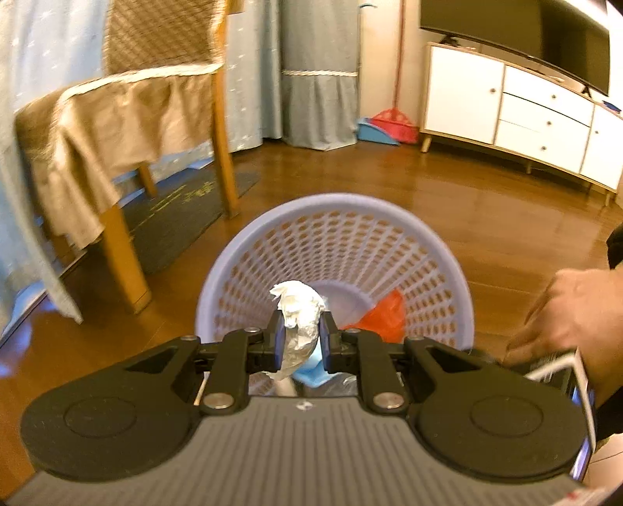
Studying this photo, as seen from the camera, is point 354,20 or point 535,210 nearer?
point 535,210

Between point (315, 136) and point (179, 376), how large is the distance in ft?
4.51

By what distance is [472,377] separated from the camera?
0.06 meters

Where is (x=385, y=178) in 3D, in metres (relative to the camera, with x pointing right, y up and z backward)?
(0.309, 0.273, -1.035)

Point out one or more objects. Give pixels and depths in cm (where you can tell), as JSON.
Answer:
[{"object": "red wrapper", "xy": [379, 316], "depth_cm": 33.1}, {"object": "draped chair", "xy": [116, 129], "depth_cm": 33.1}, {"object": "blue face mask", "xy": [311, 374]}, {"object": "crumpled white paper ball", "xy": [298, 311], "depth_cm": 15.8}, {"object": "lilac mesh basket", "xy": [428, 249]}, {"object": "white cabinet", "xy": [518, 113], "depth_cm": 101.9}]

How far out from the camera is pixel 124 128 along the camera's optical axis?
338 mm

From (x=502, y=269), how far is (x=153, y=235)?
903 millimetres

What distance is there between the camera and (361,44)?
4.355ft

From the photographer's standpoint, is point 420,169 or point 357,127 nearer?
point 420,169

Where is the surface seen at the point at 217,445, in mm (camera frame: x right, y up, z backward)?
(-17, -38, -47)

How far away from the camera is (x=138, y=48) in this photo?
0.56 metres

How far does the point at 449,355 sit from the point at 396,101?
1.69 metres

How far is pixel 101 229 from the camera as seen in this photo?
0.983ft

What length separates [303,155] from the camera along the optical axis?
123.8cm

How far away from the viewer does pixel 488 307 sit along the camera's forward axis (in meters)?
0.50

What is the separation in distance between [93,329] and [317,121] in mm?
1224

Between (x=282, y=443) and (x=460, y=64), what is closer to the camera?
(x=282, y=443)

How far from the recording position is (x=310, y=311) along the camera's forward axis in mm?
158
